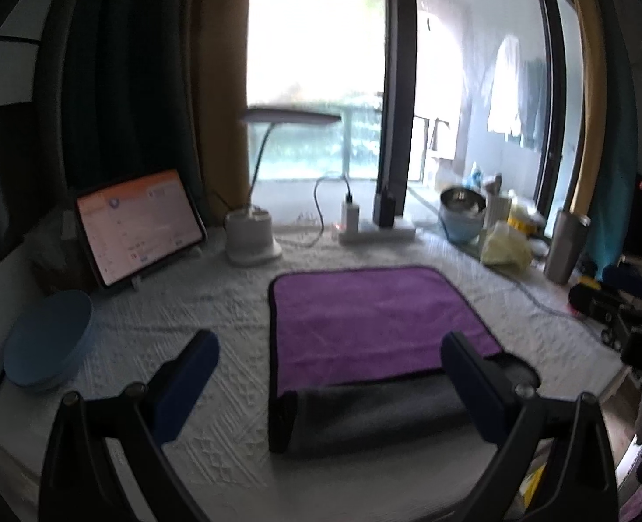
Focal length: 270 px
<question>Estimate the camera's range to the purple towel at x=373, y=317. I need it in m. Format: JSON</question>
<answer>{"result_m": 0.36}</answer>
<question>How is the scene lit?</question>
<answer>Bright daylight from the window behind leaves the foreground rather dim.</answer>
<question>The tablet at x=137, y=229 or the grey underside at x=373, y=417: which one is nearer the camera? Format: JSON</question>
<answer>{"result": "grey underside"}</answer>
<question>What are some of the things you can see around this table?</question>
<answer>tablet, lamp, purple and grey cloth, power strip, curtains</answer>
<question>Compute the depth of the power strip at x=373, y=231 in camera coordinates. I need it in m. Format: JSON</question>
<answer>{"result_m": 0.58}</answer>
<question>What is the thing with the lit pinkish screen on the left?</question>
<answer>a tablet</answer>
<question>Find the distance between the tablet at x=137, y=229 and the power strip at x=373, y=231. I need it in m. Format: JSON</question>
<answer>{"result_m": 0.48}</answer>
